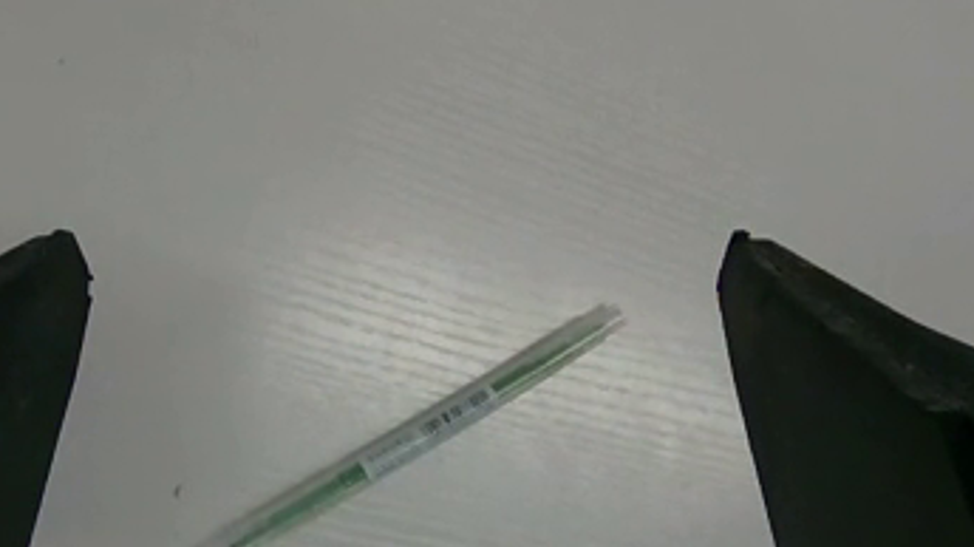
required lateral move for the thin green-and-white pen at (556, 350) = right
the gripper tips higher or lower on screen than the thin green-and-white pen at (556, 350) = higher
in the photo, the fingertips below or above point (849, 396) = above
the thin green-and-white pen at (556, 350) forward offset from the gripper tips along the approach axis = 0.098 m
